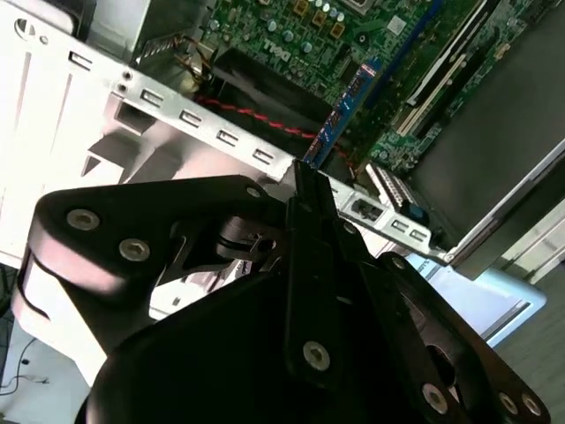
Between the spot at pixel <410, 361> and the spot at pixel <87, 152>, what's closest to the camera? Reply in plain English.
Measured from the camera, the closer of the spot at pixel <410, 361> and the spot at pixel <87, 152> is the spot at pixel <410, 361>.
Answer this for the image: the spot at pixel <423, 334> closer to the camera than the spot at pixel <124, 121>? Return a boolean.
True
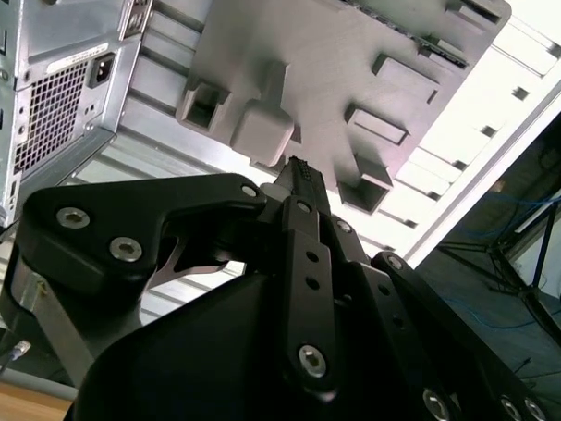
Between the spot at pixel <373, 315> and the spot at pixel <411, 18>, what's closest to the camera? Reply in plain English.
Measured from the camera, the closer of the spot at pixel <373, 315> and the spot at pixel <411, 18> is the spot at pixel <373, 315>.
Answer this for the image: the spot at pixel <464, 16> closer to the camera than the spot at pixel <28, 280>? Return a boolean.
False
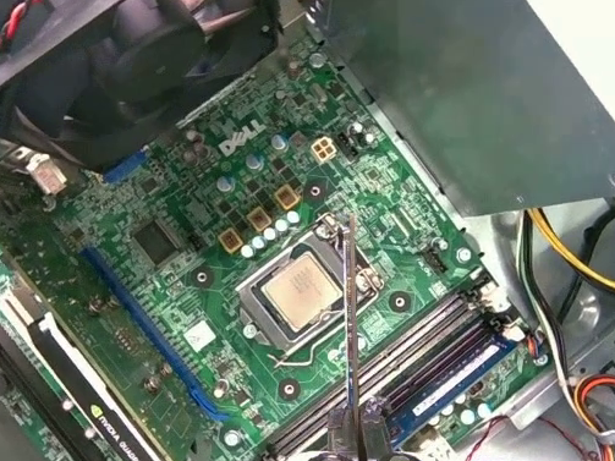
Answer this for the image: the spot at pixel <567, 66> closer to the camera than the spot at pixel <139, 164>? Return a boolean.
True
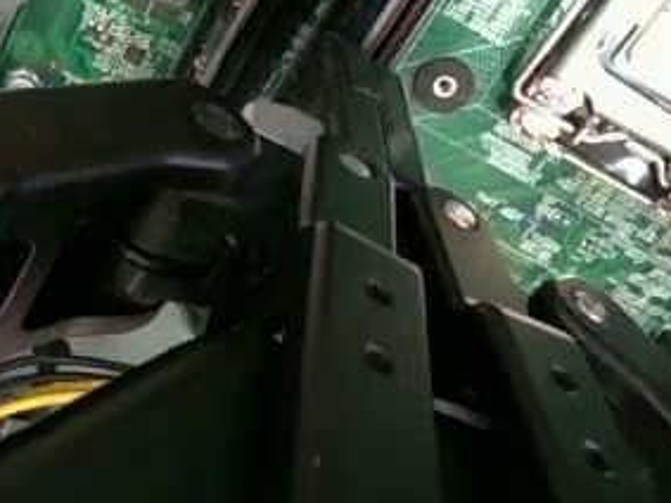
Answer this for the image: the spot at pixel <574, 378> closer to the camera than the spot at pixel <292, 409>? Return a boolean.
False
